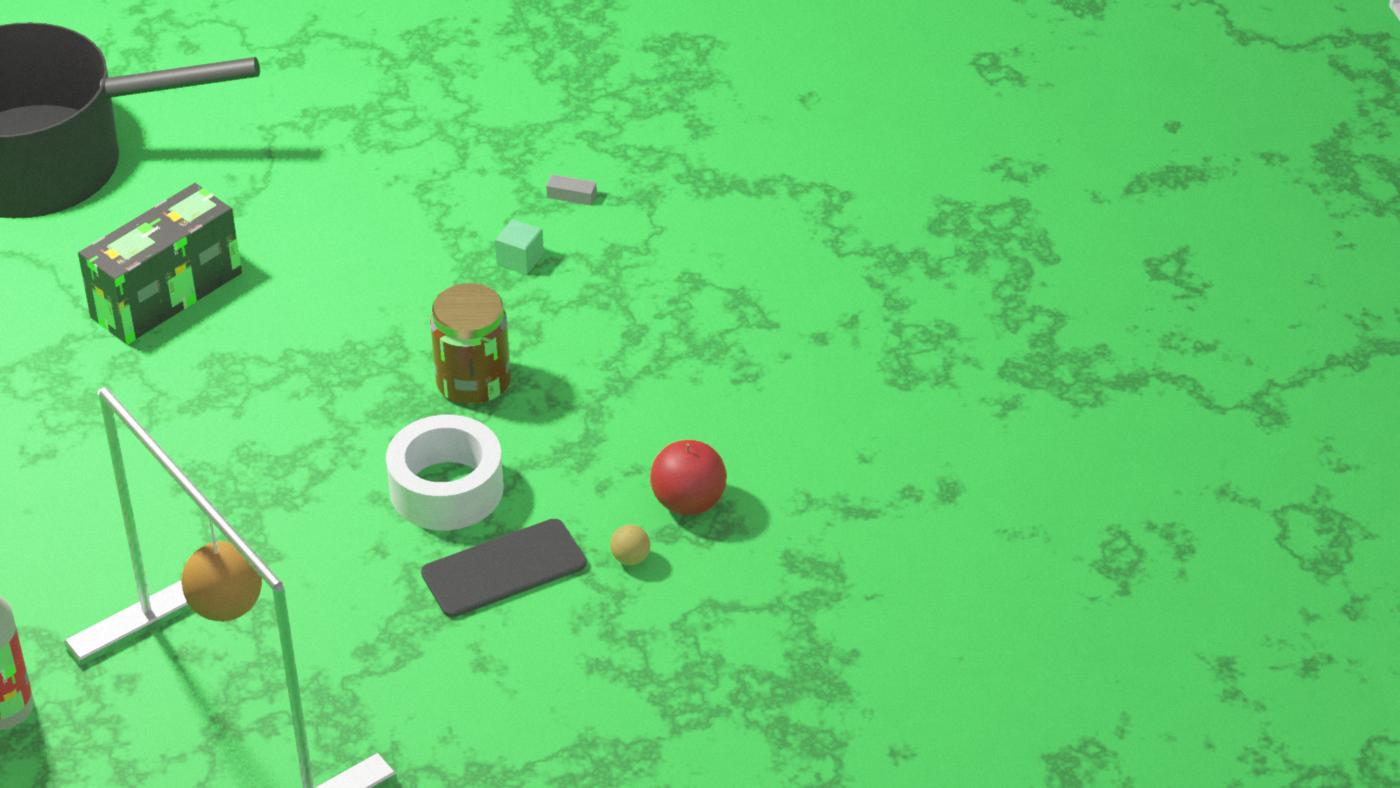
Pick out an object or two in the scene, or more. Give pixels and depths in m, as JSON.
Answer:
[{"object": "block", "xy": [519, 246], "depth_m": 3.239}]

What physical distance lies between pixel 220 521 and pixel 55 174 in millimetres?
845

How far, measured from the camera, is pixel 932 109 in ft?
11.34

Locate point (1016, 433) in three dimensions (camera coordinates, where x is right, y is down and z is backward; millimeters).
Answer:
(315, 39, -3083)

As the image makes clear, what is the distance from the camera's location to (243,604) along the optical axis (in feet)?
8.68

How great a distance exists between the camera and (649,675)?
2.86 m

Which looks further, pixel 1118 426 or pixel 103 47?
pixel 103 47

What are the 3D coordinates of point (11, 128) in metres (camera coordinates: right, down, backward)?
(-0.765, -0.295, -3.440)

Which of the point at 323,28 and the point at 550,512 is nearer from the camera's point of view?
the point at 550,512

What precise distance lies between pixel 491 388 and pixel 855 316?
392 mm

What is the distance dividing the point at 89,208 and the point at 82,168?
46mm

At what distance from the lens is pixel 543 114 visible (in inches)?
136.05

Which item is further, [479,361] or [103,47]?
[103,47]

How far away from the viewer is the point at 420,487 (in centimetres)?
296.8

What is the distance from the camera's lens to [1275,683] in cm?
284.3

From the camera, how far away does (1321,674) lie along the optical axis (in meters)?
2.85

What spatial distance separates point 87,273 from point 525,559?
0.58m

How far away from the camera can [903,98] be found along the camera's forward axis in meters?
3.47
